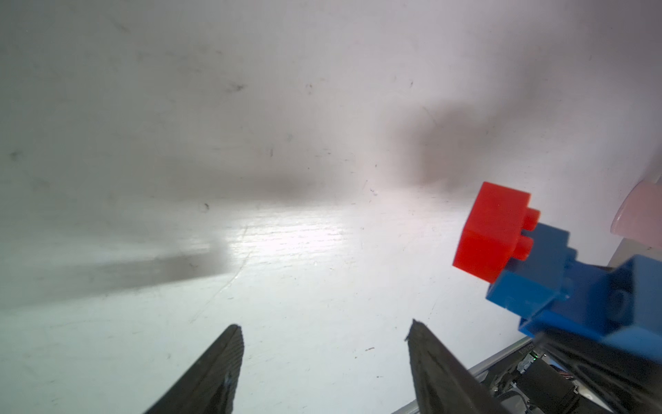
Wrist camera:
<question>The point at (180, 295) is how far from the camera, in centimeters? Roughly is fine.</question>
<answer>11 centimeters</answer>
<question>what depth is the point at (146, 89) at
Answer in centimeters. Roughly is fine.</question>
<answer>8 centimeters</answer>
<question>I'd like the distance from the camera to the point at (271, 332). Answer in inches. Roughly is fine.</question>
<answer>5 inches</answer>
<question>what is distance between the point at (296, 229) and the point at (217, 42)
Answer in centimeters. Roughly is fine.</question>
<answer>8 centimeters</answer>
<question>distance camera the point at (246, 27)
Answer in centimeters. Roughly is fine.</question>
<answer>8 centimeters</answer>
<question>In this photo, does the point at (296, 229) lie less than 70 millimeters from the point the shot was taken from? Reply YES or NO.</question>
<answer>NO</answer>
